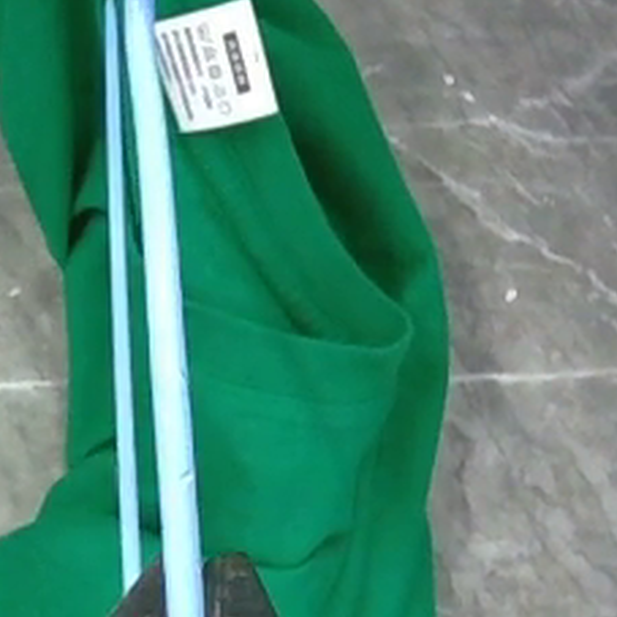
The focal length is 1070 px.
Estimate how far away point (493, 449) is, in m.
0.428
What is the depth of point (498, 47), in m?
0.443
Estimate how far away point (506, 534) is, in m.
0.425
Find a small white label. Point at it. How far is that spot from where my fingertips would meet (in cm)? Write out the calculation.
Where the fingertips would meet: at (223, 556), depth: about 14.9 cm
Small white label: at (210, 50), depth: about 28.5 cm
Forward = object depth - fingertip depth = 28.5 - 14.9 = 13.6 cm
Right of the fingertips: about -0.6 cm
Down from the fingertips: about -12.0 cm
Straight-line distance = sqrt(forward^2 + right^2 + down^2) = sqrt(13.6^2 + (-0.6)^2 + (-12.0)^2) = 18.1 cm
